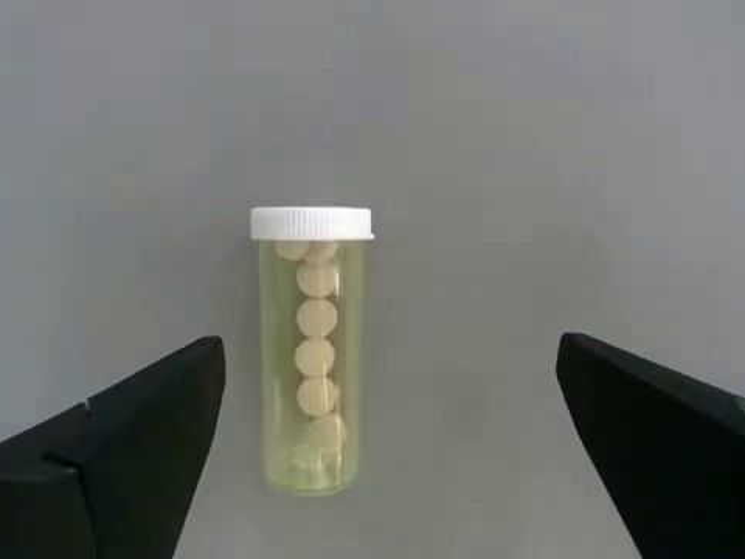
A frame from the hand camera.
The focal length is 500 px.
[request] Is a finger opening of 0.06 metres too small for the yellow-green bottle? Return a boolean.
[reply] False
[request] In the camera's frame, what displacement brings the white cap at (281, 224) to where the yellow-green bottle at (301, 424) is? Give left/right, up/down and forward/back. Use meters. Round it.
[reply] 0.00 right, then 0.05 down, then 0.02 forward
